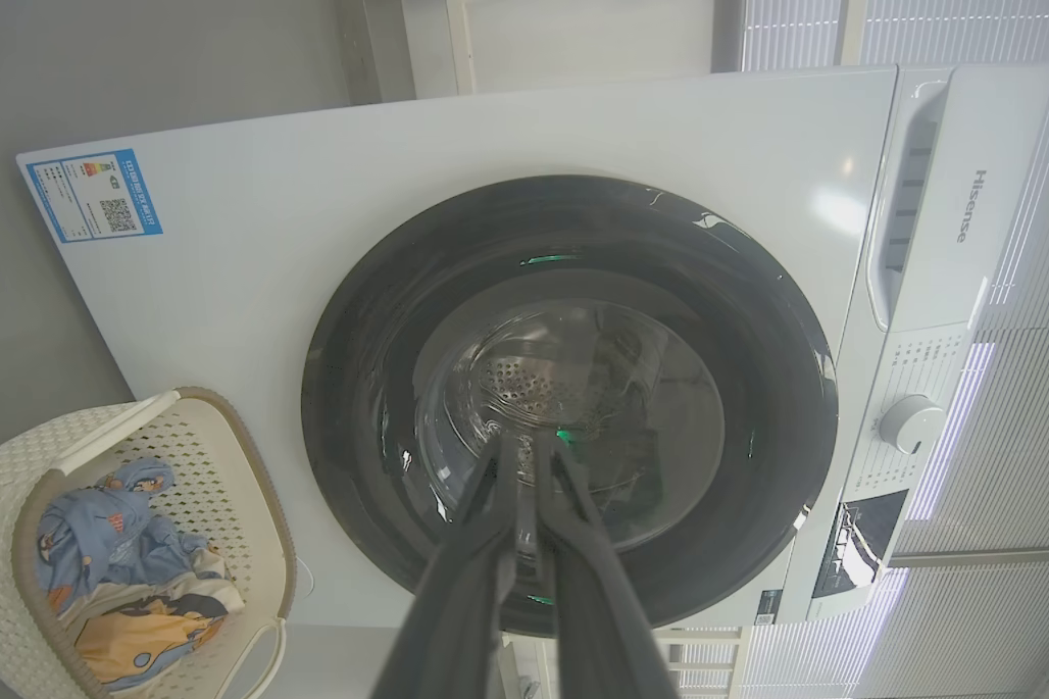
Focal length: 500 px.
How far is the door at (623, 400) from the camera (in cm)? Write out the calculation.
Physical size ≈ 43.4 cm
Edge pixels: (307, 356), (831, 429)
Apparent size = √((831 - 307)² + (429 - 356)²) = 529 px
Depth = focal length × physical size / apparent size = 500 × 43.4 / 529 = 41.0 cm
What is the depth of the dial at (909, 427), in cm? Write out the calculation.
Physical size ≈ 5.1 cm
Edge pixels: (896, 448), (929, 399)
Apparent size = √((929 - 896)² + (448 - 399)²) = 59 px
Depth = focal length × physical size / apparent size = 500 × 5.1 / 59 = 43.2 cm
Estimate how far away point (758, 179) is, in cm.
34.9
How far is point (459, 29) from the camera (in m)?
0.886
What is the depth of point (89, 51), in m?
0.463
